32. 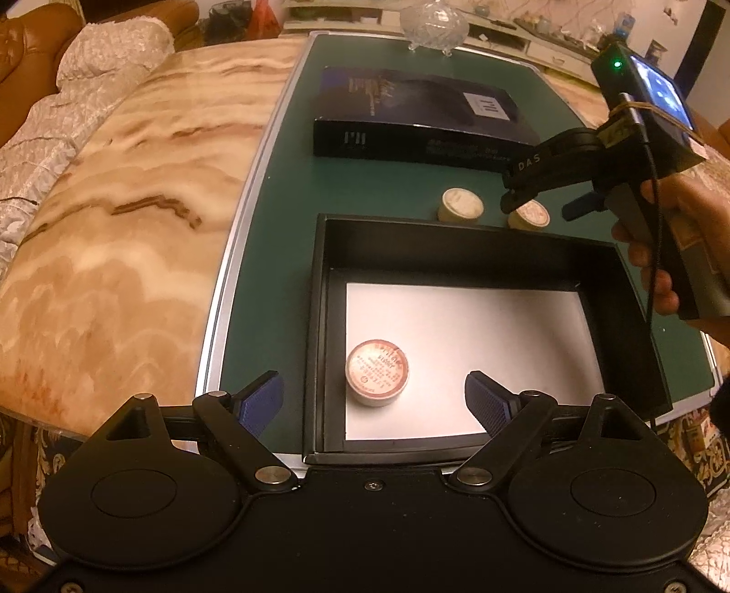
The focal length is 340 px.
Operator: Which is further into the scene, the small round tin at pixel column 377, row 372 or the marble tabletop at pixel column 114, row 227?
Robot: The marble tabletop.
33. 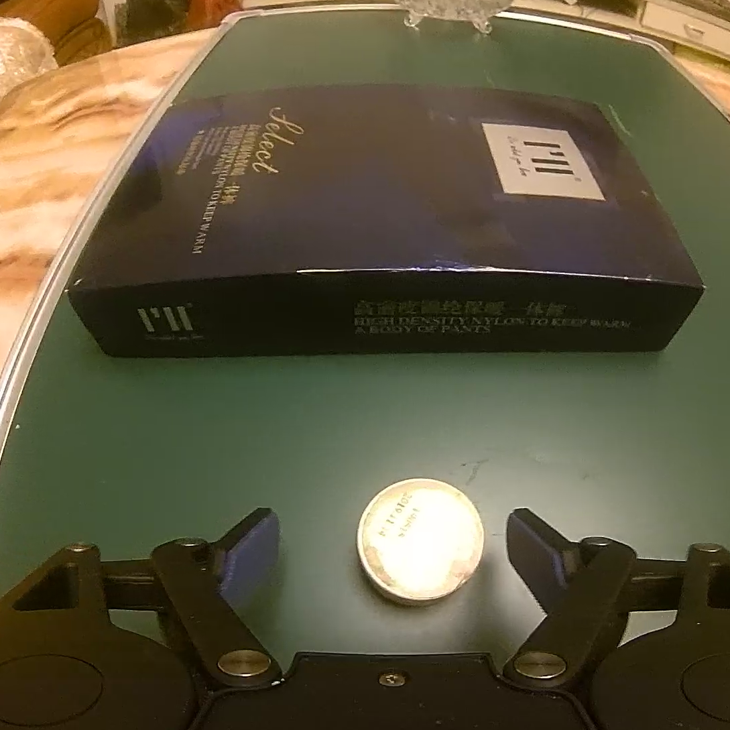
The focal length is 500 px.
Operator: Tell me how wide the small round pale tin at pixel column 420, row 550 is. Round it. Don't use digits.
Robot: Four centimetres.
